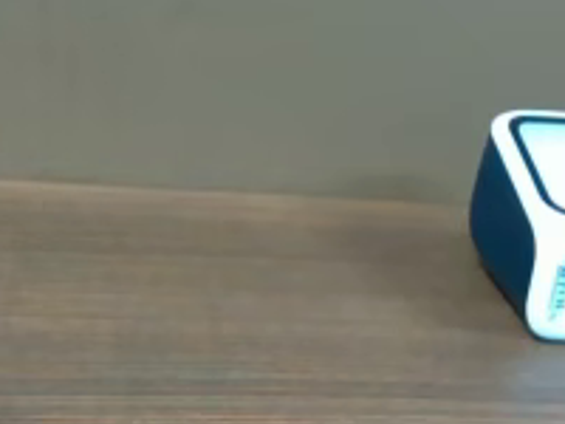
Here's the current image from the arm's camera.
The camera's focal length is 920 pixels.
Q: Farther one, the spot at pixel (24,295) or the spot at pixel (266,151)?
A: the spot at pixel (266,151)
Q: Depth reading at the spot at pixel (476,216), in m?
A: roughly 0.585 m
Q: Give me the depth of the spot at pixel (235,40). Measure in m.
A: roughly 0.598 m
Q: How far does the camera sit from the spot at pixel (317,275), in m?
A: roughly 0.542 m
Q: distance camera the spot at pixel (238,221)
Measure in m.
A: roughly 0.592 m
